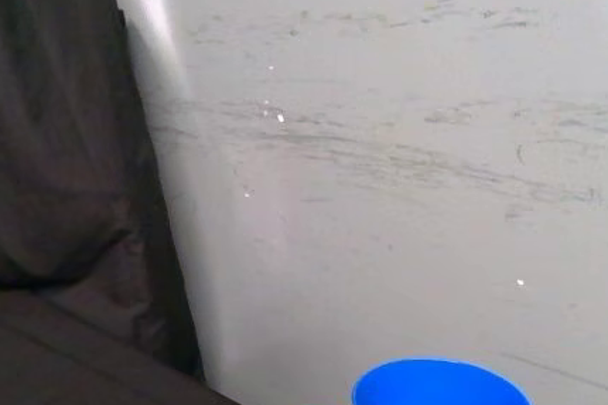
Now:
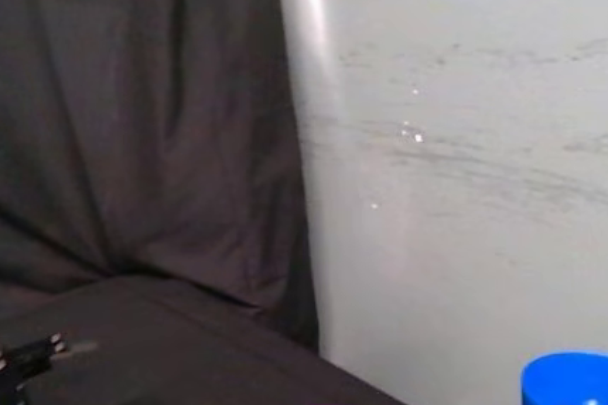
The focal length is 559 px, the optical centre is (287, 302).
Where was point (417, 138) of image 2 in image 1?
[280, 118]
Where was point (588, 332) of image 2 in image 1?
[470, 314]
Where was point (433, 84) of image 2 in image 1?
[287, 57]
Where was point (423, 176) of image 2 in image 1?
[290, 159]
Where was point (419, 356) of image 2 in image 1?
[311, 351]
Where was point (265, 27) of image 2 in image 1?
[96, 1]
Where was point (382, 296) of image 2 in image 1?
[267, 291]
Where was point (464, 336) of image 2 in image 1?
[352, 327]
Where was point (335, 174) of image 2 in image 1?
[204, 163]
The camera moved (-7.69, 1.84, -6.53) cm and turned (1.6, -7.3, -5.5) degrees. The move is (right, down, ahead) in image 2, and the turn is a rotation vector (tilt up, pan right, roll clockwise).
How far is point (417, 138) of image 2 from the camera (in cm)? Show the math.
In image 1: (280, 118)
Lens distortion: small
With the camera's turn undone = (280, 118) rotated by (-1.6, 7.3, 5.5) degrees = (368, 137)
Parallax in x = 368 - 417 = -49 px
Pixels from centre = 368 - 287 = 81 px
Depth = (focal length * move right - pixels from centre * move ahead) / parallax = (559 * (-7.69) - 81 * (-6.53)) / (-49) = (-4298.71 - (-528.93)) / (-49) = -3769.78 / (-49) = 76.9 cm
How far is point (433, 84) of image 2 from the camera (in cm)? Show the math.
In image 1: (287, 57)
Lens distortion: small
With the camera's turn undone = (287, 57) rotated by (-1.6, 7.3, 5.5) degrees = (381, 77)
Parallax in x = 381 - 433 = -52 px
Pixels from centre = 381 - 287 = 94 px
Depth = (focal length * move right - pixels from centre * move ahead) / parallax = (559 * (-7.69) - 94 * (-6.53)) / (-52) = (-4298.71 - (-613.82)) / (-52) = -3684.89 / (-52) = 70.9 cm
